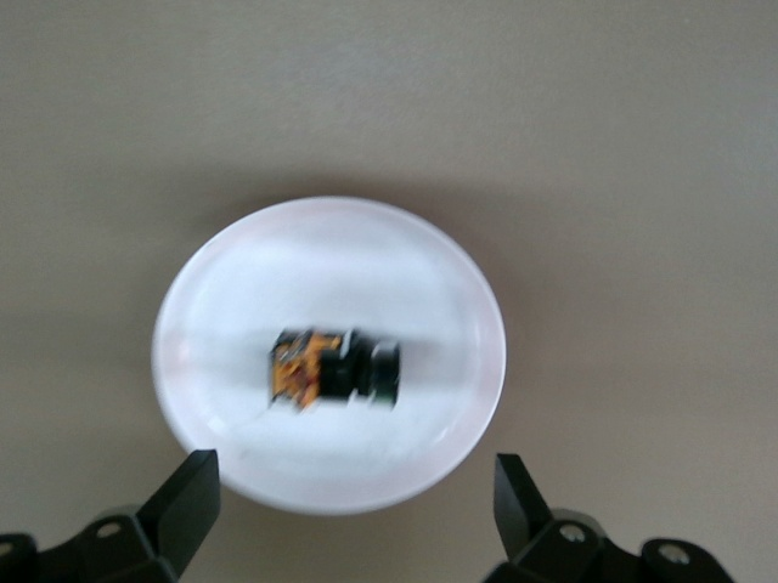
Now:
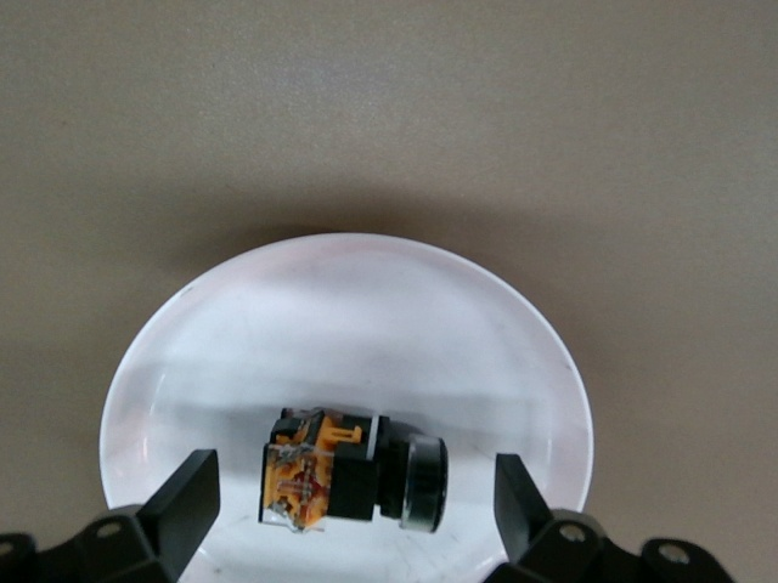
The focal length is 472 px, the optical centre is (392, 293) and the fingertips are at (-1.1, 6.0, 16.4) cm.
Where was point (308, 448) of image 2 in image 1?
[301, 352]
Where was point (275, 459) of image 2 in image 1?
[278, 361]
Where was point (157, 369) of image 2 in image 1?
[189, 307]
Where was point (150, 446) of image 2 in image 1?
[189, 363]
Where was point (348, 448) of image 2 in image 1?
[329, 352]
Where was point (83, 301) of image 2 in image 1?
[130, 261]
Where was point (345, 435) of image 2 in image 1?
[327, 343]
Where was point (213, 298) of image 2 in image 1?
[227, 251]
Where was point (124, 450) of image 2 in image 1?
[171, 367]
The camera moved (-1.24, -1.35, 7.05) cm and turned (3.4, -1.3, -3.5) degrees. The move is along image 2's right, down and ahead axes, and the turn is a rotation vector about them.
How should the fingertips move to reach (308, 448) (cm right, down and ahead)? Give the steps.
Match in image 1: (301, 352)
Lens distortion: small
Without the rotation = (301, 352) rotated by (-3.4, 1.3, 3.5) degrees = (307, 375)
Shift in y = 375 - 448 = -73 px
Pixels from centre = 375 - 293 = 82 px
Depth = (focal length × move down - pixels from centre × move ahead) / shift = (472 × (-1.35) - 82 × 7.05) / (-73) = (-637.2 - 578.1) / (-73) = -1215.3 / (-73) = 16.6 cm
Right of the camera = (x - centre x) × depth / focal length = (308 - 392) × 16.6 / 472 = -3.0 cm
Down from the camera = (y - centre y) × depth / focal length = (448 - 293) × 16.6 / 472 = 5.5 cm
Offset = (right, down, depth) - fingertips = (-3.0, 5.5, 16.6) - (-1.1, 6.0, 16.4) = (-1.9, -0.5, 0.2) cm
Would closing now pinch that exact spot? yes
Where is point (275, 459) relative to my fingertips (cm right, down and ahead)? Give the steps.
Match in image 1: (278, 361)
Lens distortion: small
Without the rotation = (278, 361) rotated by (-3.4, 1.3, 3.5) degrees = (283, 383)
Shift in y = 383 - 459 = -76 px
Pixels from centre = 383 - 293 = 90 px
Depth = (focal length × move down - pixels from centre × move ahead) / shift = (472 × (-1.35) - 90 × 7.05) / (-76) = (-637.2 - 634.5) / (-76) = -1271.7 / (-76) = 16.7 cm
Right of the camera = (x - centre x) × depth / focal length = (275 - 392) × 16.7 / 472 = -4.1 cm
Down from the camera = (y - centre y) × depth / focal length = (459 - 293) × 16.7 / 472 = 5.9 cm
Offset = (right, down, depth) - fingertips = (-4.1, 5.9, 16.7) - (-1.1, 6.0, 16.4) = (-3.0, -0.1, 0.3) cm
Would closing now pinch that exact spot? maybe
